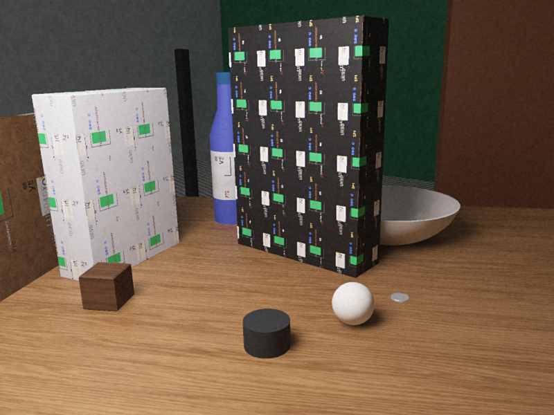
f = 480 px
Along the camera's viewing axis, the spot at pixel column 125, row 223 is 58.5 cm out.
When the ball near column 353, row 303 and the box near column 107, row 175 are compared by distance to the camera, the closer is the ball.
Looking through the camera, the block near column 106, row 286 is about 48.5 cm away.
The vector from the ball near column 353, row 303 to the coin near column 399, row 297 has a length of 9.0 cm.
